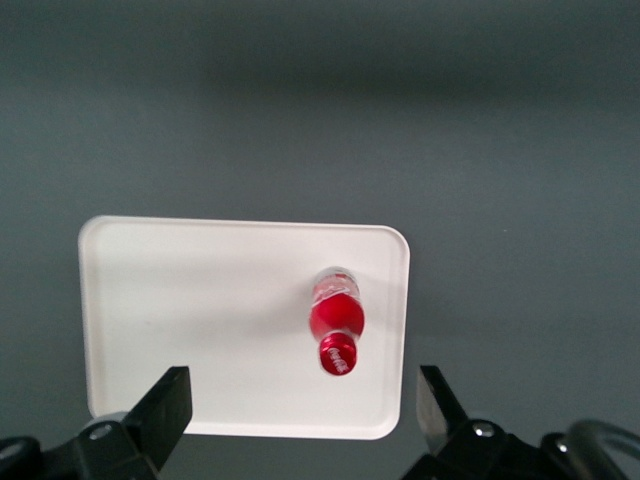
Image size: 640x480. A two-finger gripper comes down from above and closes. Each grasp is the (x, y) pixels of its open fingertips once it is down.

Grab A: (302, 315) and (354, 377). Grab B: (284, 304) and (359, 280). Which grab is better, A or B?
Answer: A

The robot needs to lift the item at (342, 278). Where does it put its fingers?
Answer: [[304, 335], [369, 327]]

